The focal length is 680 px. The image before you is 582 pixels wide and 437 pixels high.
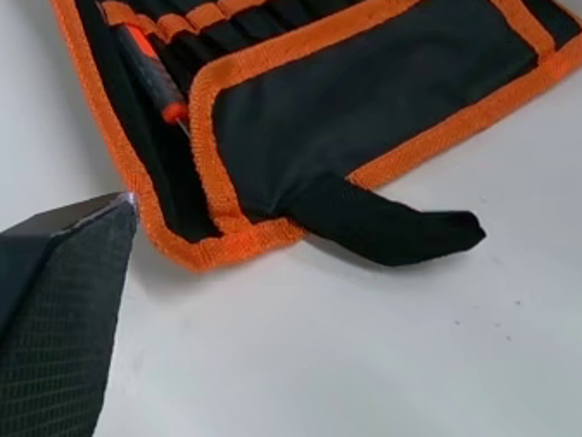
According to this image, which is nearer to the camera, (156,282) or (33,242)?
(33,242)

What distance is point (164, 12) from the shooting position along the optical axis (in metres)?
0.26

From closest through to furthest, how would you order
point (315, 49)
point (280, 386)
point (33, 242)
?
1. point (33, 242)
2. point (280, 386)
3. point (315, 49)

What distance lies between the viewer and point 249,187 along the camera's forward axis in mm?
220

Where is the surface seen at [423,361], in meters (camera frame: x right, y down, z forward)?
(0.037, 0.039, 0.190)

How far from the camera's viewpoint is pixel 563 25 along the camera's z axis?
258 millimetres

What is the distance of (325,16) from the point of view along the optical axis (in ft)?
0.84

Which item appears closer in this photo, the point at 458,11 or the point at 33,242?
the point at 33,242

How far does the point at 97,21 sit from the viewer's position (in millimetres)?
243

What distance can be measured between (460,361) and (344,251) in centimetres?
4.7

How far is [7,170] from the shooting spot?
224mm

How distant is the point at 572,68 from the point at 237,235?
0.474 ft

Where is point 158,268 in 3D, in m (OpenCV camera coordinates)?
(-0.039, 0.014, 0.206)

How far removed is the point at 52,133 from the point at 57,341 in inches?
6.83

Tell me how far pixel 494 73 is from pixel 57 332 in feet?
0.69

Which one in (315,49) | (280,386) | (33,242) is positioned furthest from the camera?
(315,49)

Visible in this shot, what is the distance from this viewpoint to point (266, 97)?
23.6 cm

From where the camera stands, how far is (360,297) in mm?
202

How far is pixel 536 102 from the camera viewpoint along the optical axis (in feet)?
0.81

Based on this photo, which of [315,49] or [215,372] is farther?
[315,49]

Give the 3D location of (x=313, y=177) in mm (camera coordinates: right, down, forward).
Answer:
(7, -14, 223)

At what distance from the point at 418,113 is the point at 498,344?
86mm

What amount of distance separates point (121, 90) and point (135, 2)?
0.172ft
